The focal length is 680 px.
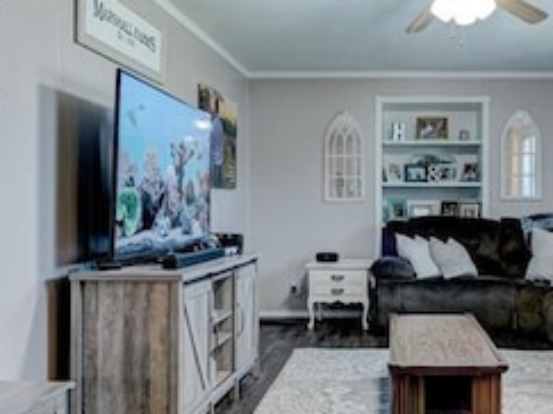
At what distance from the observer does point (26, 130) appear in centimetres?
307

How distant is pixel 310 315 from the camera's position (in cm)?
659

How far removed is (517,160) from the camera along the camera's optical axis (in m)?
6.81

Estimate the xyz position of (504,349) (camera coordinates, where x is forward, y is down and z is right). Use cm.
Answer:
(526, 115, 184)

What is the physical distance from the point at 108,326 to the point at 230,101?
3.60 metres

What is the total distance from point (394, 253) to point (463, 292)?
86 cm

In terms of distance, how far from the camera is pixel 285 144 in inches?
283

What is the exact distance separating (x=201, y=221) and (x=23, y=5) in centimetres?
174

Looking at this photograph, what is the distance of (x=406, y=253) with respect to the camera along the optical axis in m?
6.15

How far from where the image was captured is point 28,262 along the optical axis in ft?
10.1

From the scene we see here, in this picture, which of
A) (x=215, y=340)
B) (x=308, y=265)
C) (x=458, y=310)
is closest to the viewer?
(x=215, y=340)

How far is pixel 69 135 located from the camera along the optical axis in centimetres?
344

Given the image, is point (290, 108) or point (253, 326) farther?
point (290, 108)

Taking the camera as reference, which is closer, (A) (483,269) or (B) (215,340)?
(B) (215,340)

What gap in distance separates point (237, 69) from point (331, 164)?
132 cm

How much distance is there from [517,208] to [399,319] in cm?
321

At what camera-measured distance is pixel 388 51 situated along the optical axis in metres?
5.97

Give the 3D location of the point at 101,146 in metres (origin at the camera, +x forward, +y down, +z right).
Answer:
(3.75, -0.31, -0.87)

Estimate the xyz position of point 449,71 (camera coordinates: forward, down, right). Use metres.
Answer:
(6.74, -1.36, 1.76)

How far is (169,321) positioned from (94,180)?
3.05 feet

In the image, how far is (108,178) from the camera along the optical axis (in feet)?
12.6

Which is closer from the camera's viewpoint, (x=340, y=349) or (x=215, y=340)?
(x=215, y=340)

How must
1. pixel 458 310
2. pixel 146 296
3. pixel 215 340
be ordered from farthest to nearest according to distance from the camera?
pixel 458 310, pixel 215 340, pixel 146 296
